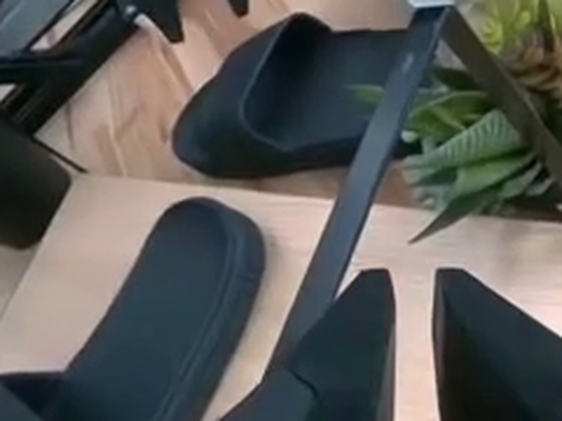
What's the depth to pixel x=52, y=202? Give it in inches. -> 26.0 inches
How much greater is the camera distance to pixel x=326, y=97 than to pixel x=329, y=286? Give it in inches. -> 11.3 inches
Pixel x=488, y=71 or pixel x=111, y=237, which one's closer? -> pixel x=488, y=71
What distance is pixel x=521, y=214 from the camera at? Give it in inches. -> 12.5 inches
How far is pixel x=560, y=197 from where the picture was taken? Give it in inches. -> 11.9 inches
